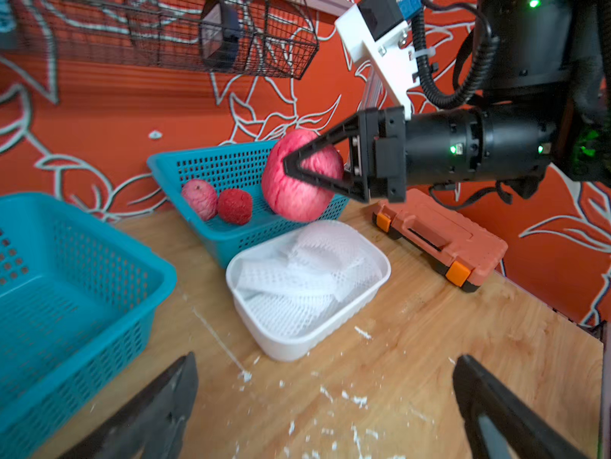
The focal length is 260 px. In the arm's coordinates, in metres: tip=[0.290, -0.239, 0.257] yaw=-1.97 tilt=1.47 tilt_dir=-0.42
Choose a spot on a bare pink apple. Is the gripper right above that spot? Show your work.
Bare pink apple: at (301, 199)
Spot straight below the gripper: below the picture
Gap right in the picture ≈ -0.020 m
Gap up in the picture ≈ 0.152 m
Picture right, in the arm's axes = (cos(yaw), sin(yaw)) = (cos(-1.97), sin(-1.97)) = (-0.389, -0.921)
Picture up, in the arm's axes = (-sin(yaw), cos(yaw)) = (0.921, -0.389)
Move = gap right * picture right + gap up * picture up = -0.020 * (-0.389, -0.921) + 0.152 * (0.921, -0.389) = (0.148, -0.041) m
New position = tip + move = (0.290, -0.239) + (0.148, -0.041) = (0.438, -0.280) m
Length of the move = sqrt(0.148^2 + (-0.041)^2) = 0.154 m
Lined up (within 0.02 m)? 0.154 >= 0.02, so no
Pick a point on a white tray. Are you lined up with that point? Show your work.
White tray: at (293, 349)
Spot straight below the gripper: below the picture
Gap right in the picture ≈ -0.004 m
Gap up in the picture ≈ 0.128 m
Picture right, in the arm's axes = (cos(yaw), sin(yaw)) = (cos(-1.97), sin(-1.97)) = (-0.389, -0.921)
Picture up, in the arm's axes = (-sin(yaw), cos(yaw)) = (0.921, -0.389)
Move = gap right * picture right + gap up * picture up = -0.004 * (-0.389, -0.921) + 0.128 * (0.921, -0.389) = (0.119, -0.046) m
New position = tip + move = (0.290, -0.239) + (0.119, -0.046) = (0.409, -0.285) m
Length of the move = sqrt(0.119^2 + (-0.046)^2) = 0.128 m
Lined up (within 0.02 m)? 0.128 >= 0.02, so no
